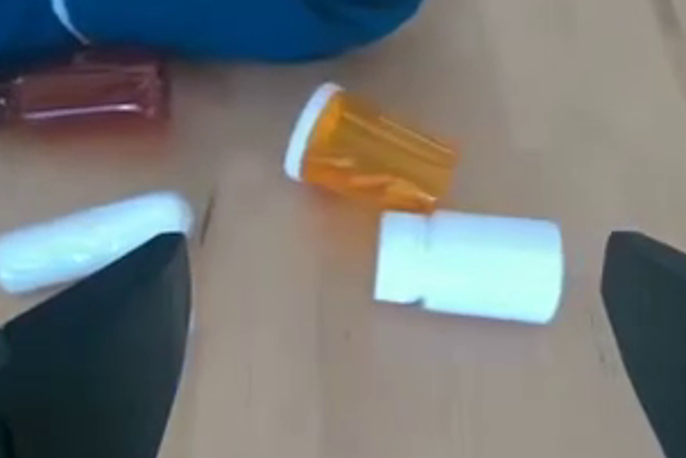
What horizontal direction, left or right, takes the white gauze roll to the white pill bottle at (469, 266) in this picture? right
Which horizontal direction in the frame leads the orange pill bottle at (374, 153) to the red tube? left
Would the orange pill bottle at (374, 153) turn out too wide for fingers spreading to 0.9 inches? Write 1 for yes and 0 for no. 1
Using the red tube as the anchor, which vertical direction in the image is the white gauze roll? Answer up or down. down
